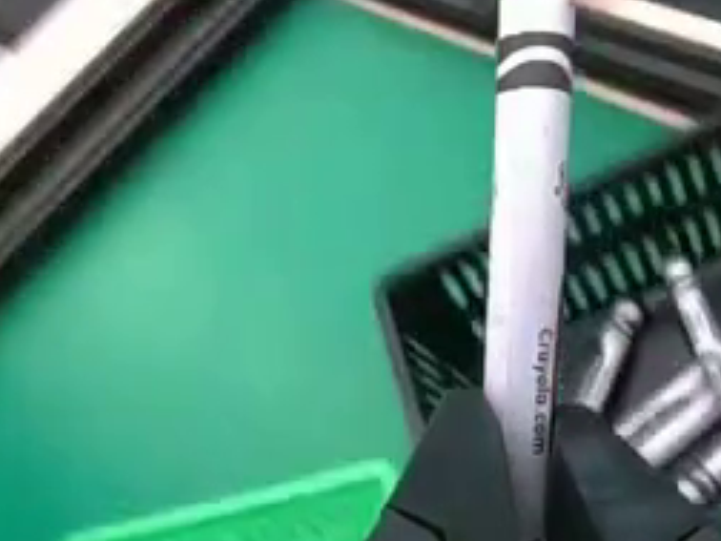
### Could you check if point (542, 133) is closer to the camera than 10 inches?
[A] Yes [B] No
A

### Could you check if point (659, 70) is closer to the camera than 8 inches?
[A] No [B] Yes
A

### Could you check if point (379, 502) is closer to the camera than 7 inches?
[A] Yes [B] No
B

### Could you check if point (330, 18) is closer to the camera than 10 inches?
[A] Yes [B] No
B

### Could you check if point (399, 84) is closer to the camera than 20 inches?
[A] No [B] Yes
B

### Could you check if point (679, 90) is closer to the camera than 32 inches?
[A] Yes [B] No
A

